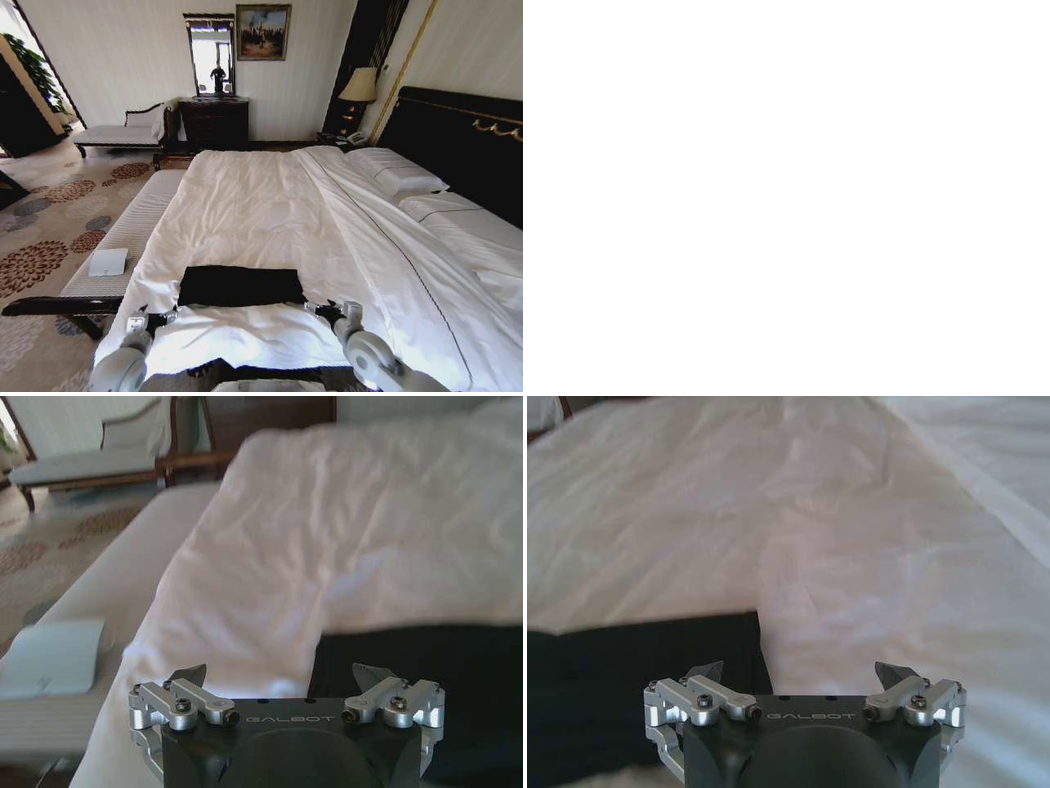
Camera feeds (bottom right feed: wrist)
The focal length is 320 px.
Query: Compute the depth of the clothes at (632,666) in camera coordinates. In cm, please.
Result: 31.0 centimetres.
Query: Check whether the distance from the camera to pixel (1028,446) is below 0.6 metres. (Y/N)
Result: Y.
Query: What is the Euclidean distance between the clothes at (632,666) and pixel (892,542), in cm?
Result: 32.8 centimetres.
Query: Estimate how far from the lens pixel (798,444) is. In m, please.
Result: 0.699 metres.
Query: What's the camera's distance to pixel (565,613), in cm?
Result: 40.0 centimetres.
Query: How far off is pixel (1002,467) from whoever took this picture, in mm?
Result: 409 millimetres.
